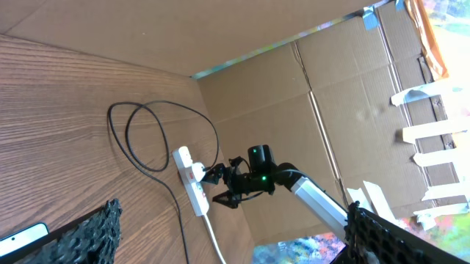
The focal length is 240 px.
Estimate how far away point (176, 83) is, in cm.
84.4
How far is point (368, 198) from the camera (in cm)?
97.4
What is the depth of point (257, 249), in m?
1.135
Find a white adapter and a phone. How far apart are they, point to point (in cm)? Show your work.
White adapter: pixel (192, 173), depth ~ 66.0 cm
Phone: pixel (17, 240), depth ~ 28.1 cm
Gap in the image plane ~ 14.0 cm
Depth gap = 66.0 - 28.1 = 37.9 cm
Distance = sqrt(gap in the image plane**2 + depth gap**2) = sqrt(14.0**2 + 37.9**2) = 40.4 cm
